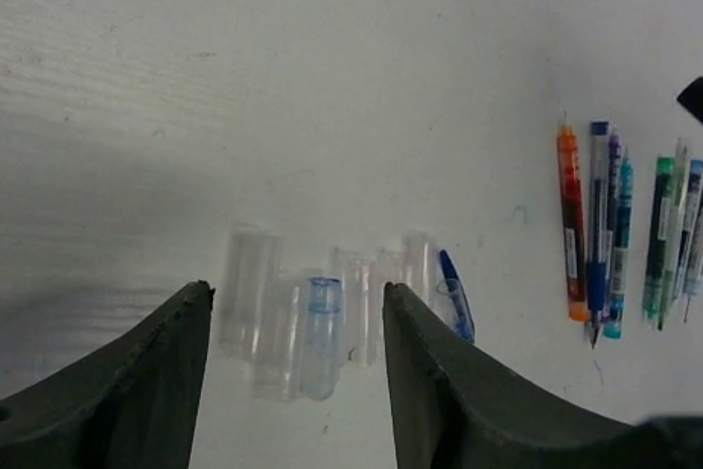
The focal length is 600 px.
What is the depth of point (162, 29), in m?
0.17
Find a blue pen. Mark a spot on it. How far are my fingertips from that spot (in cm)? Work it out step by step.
Where the fingertips would meet: at (305, 288), depth ≈ 14.8 cm
Blue pen: at (600, 128), depth ≈ 34.7 cm
Ahead = object depth − fingertip depth = 34.7 − 14.8 = 19.9 cm
Right of the fingertips ≈ 16.2 cm
Down from the fingertips ≈ -6.1 cm
Straight-line distance = √(ahead² + right² + down²) = √(19.9² + 16.2² + (-6.1)²) = 26.4 cm
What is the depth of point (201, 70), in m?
0.18
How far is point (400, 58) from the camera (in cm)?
23.5
